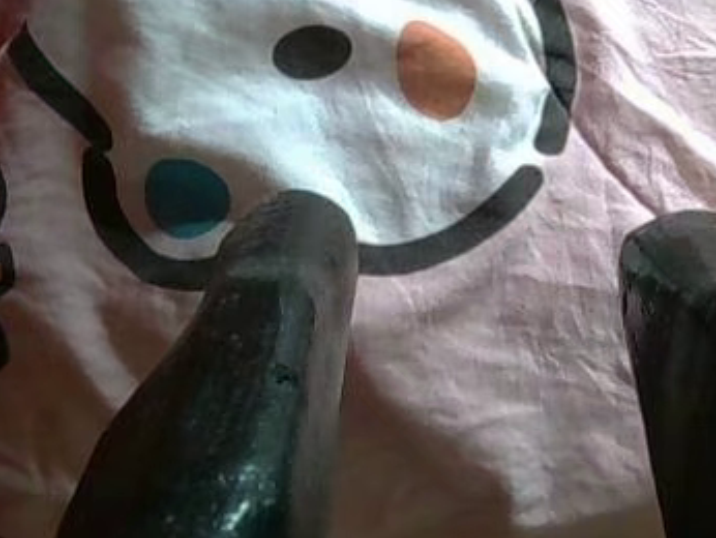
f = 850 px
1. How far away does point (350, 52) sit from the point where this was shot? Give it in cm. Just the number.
26.3
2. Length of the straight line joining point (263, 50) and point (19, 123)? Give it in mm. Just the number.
80
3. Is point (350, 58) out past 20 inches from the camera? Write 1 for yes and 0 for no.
0
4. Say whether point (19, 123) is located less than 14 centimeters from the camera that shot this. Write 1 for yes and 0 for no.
0
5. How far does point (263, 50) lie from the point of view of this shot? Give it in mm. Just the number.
258
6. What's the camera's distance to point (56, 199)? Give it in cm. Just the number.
26.7
